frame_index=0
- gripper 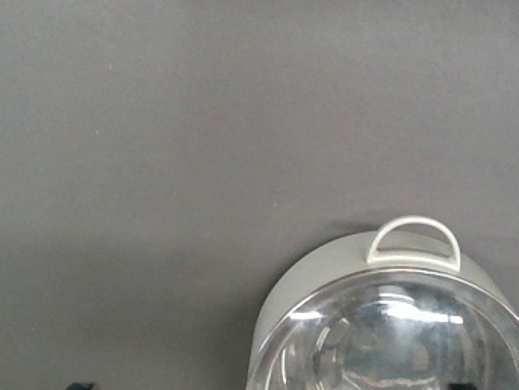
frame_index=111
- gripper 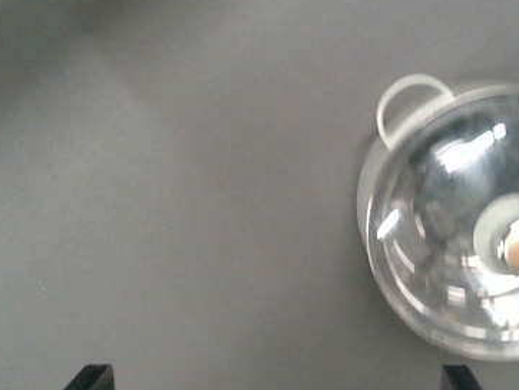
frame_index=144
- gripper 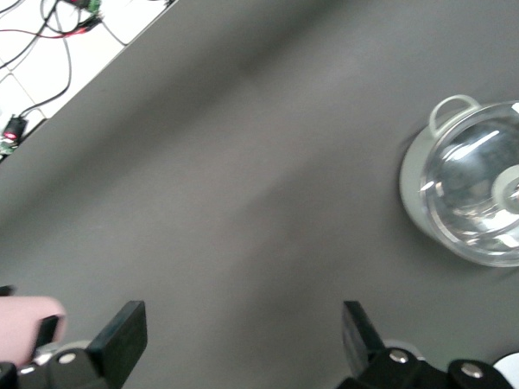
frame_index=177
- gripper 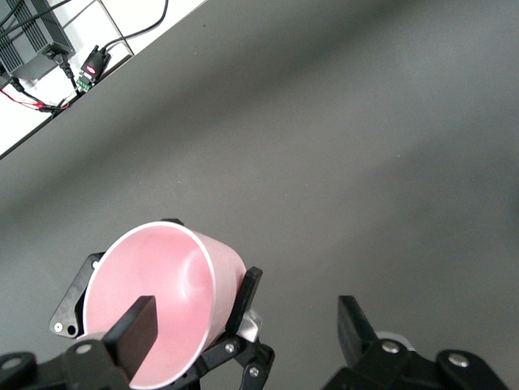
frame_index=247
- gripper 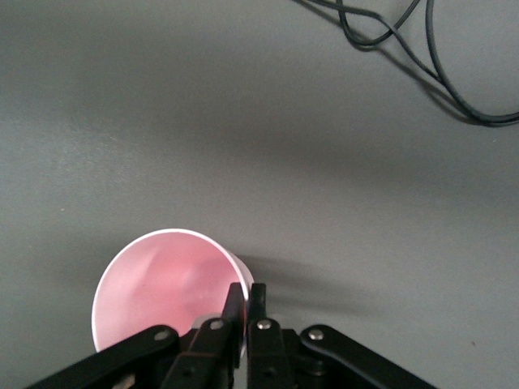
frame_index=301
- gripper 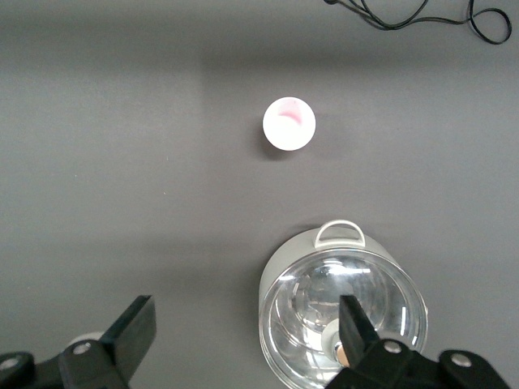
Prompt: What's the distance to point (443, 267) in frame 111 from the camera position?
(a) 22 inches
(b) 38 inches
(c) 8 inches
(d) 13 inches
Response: a

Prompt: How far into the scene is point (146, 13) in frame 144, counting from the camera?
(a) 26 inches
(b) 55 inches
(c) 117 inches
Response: a

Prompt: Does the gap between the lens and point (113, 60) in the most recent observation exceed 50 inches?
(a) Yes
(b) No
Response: b

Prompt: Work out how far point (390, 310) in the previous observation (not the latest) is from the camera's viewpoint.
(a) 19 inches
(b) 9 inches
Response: b

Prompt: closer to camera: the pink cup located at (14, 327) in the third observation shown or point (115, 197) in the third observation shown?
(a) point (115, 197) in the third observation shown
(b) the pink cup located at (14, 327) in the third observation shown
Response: b

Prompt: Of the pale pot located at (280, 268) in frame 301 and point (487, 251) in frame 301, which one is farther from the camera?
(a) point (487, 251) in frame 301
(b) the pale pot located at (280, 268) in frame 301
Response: a

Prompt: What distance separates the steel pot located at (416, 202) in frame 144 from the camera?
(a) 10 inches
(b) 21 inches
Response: b

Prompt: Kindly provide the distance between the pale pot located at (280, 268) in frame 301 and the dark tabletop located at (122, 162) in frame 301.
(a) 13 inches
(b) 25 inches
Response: a

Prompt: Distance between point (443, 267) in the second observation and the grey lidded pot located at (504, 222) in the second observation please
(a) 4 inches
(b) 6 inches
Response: b

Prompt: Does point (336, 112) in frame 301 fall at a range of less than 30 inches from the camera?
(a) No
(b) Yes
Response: b

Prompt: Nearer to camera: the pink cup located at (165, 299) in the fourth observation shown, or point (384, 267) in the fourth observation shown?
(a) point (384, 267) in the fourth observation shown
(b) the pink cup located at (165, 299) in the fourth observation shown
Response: b

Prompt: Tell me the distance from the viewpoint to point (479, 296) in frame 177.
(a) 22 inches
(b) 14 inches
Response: a

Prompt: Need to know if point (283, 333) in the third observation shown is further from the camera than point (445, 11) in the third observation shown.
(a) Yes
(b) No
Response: a

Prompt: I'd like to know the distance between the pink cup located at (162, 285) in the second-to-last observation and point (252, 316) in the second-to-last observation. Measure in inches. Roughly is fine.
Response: 3 inches

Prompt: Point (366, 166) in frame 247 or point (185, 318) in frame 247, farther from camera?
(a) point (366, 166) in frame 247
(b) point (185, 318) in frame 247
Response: a

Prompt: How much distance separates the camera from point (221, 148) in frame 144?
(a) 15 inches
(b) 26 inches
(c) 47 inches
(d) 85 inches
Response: b

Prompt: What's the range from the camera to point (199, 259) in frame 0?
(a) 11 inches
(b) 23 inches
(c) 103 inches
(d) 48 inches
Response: b

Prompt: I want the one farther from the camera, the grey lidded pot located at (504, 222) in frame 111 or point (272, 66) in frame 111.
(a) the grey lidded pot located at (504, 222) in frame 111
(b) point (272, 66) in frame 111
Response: b

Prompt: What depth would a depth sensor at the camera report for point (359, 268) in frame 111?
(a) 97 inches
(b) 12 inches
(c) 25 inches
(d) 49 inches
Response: c

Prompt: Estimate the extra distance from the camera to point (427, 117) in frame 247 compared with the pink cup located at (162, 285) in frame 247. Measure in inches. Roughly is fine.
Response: 2 inches

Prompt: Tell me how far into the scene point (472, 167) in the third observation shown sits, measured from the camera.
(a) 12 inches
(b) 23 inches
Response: b

